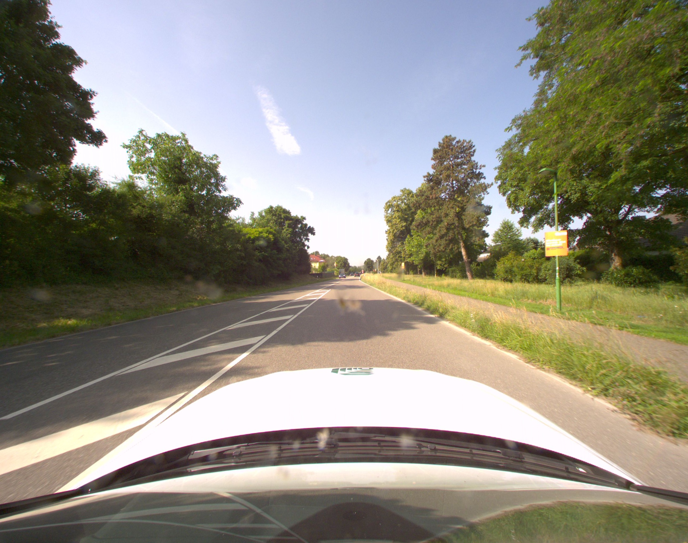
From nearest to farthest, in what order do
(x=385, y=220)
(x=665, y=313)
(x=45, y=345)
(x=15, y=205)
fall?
(x=45, y=345), (x=665, y=313), (x=15, y=205), (x=385, y=220)

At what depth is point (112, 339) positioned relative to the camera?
6.73m

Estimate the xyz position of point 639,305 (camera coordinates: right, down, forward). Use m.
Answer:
(8.94, 1.09, 7.93)

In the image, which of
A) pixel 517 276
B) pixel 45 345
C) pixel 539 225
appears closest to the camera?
pixel 45 345

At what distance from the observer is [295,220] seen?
46225 millimetres

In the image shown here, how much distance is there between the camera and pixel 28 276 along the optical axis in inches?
425

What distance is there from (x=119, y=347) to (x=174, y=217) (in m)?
14.4

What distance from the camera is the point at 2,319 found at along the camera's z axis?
334 inches

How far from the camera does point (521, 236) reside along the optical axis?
3795 centimetres

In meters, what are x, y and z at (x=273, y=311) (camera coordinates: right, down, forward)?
(-2.99, 1.64, 10.19)

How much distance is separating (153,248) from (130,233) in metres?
2.01

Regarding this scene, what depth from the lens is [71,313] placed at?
1019 cm

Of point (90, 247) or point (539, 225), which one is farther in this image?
point (539, 225)

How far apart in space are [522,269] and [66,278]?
29507 mm

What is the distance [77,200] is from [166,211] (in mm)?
4125

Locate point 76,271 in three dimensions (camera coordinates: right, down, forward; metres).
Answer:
(-13.84, 0.05, 13.07)

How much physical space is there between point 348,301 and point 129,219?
14.4 meters

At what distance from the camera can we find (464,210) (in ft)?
99.9

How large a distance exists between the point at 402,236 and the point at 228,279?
39.5 meters

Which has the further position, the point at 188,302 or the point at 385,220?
the point at 385,220

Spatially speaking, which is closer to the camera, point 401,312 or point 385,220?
point 401,312

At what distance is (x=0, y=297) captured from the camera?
9.34m

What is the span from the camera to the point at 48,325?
855 centimetres
